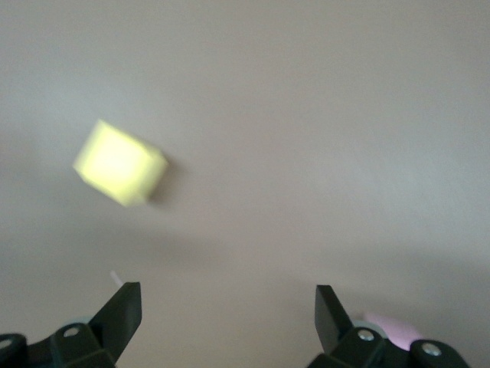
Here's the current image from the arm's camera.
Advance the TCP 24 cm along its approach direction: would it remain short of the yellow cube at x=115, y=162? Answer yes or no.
No.

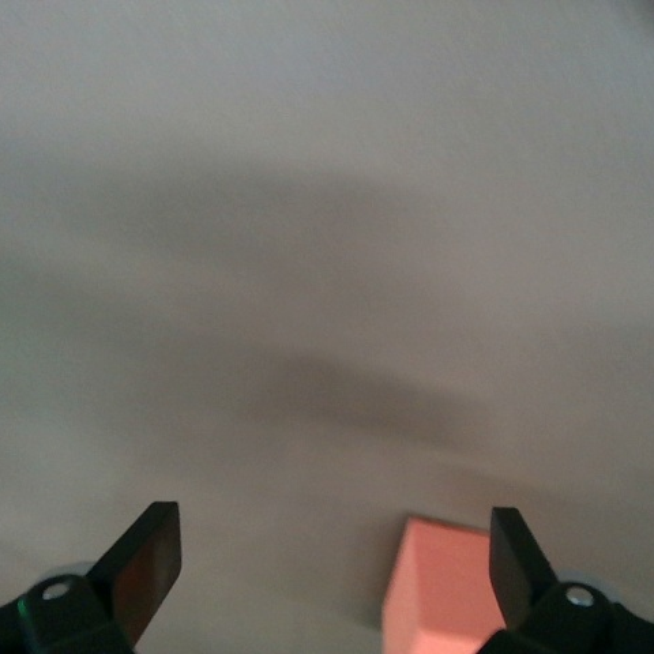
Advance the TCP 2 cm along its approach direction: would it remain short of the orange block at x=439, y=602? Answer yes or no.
Yes.

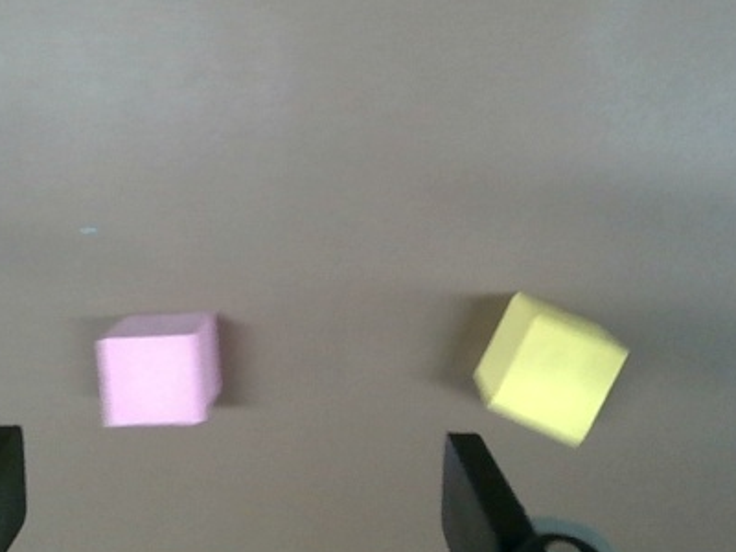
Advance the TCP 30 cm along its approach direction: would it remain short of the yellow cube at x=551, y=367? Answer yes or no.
No.

